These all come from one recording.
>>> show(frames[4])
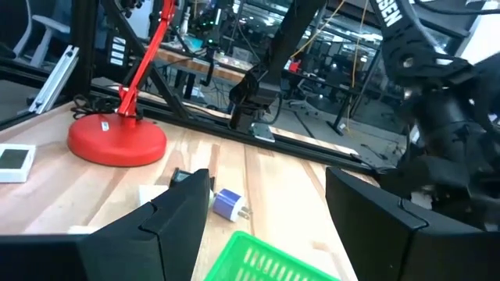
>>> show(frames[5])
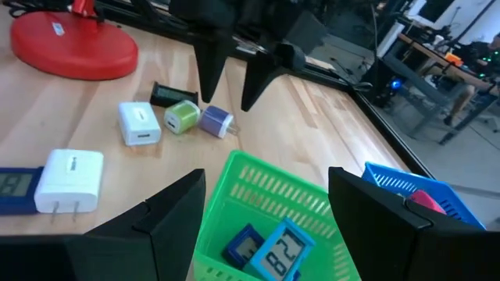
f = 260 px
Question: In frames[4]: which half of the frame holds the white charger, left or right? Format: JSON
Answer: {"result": "left"}

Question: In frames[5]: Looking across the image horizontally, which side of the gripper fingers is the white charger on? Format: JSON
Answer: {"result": "left"}

